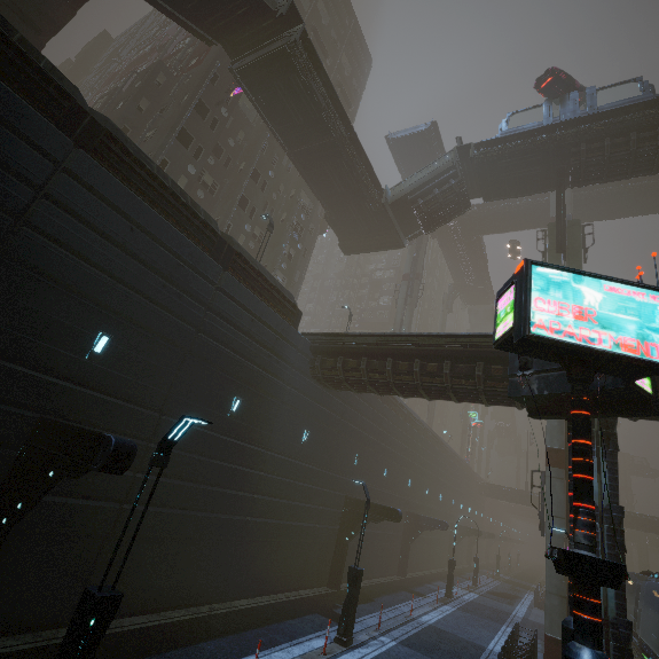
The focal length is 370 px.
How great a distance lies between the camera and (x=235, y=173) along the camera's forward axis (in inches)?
1181

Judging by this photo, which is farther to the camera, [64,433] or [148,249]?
[148,249]

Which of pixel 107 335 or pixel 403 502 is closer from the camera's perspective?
pixel 107 335

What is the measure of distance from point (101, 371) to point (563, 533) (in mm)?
22895

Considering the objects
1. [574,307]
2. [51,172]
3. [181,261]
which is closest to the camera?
[574,307]

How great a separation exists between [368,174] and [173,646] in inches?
1100

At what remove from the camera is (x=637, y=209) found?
40525 mm

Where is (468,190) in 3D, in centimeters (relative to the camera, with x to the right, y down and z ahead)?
(1175, -1172, 3064)

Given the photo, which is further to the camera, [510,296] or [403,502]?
[403,502]

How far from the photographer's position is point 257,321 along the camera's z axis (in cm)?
1646

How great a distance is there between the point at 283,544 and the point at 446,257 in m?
49.0

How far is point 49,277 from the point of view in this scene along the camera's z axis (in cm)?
992

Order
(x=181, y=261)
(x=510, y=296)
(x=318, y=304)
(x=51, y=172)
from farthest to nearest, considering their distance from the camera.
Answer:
1. (x=318, y=304)
2. (x=181, y=261)
3. (x=51, y=172)
4. (x=510, y=296)

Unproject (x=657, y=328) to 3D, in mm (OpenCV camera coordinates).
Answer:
(5271, -20, 5778)

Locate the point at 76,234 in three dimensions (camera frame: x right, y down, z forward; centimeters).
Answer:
(-704, -265, 1034)

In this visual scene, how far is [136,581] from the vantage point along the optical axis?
1205 centimetres

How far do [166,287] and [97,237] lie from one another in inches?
99.2

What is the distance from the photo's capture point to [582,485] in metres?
5.33

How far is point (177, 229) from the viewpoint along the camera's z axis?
42.9 feet

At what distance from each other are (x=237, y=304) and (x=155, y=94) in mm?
22537

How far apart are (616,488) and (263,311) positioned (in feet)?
47.8

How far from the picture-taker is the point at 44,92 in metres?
10.2

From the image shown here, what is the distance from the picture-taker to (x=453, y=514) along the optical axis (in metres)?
48.5
